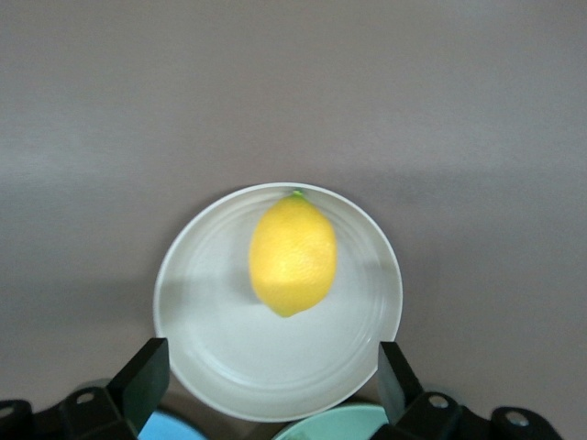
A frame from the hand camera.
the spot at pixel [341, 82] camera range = 29 cm
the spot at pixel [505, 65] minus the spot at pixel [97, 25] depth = 5 cm
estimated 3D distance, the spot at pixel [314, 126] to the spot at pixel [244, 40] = 8 cm
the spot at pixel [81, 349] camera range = 29 cm
